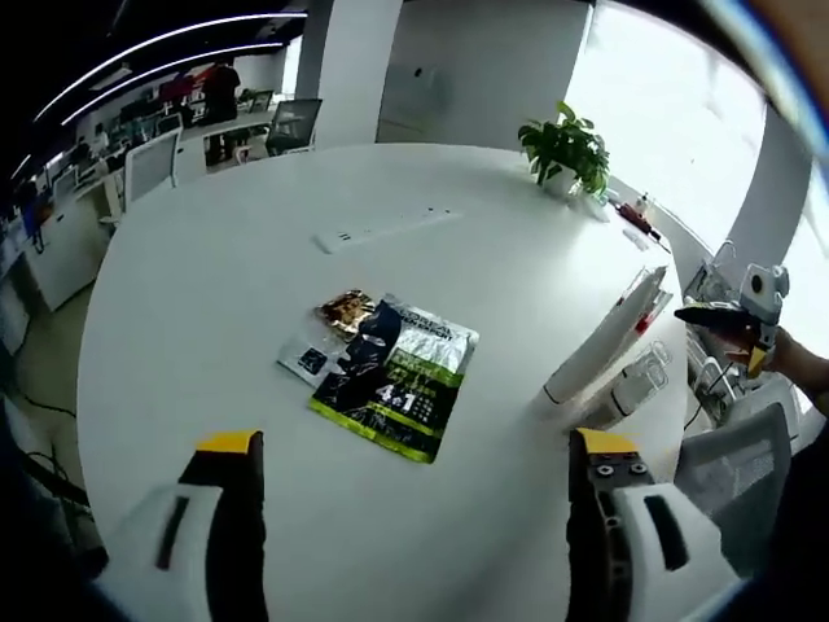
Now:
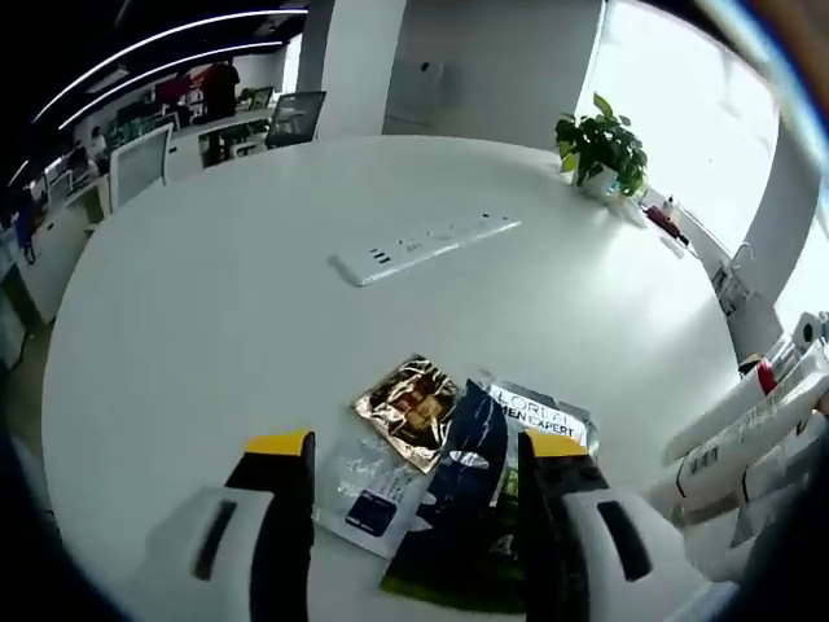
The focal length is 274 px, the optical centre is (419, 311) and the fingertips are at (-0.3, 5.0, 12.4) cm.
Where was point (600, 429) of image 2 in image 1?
[480, 344]
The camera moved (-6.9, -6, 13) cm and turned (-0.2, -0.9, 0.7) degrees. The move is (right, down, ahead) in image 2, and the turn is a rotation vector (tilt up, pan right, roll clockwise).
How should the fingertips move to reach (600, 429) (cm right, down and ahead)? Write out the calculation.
Match in image 1: (480, 344)
Lens distortion: too large to triangulate
Estimated depth: about 16.8 cm
Right of the camera: about 14.4 cm
Down from the camera: about 9.4 cm
From the fingertips = (right, down, depth) - fingertips = (14.4, 9.4, 16.8) - (-0.3, 5.0, 12.4) = (14.7, 4.4, 4.4) cm
Between the fingers? no
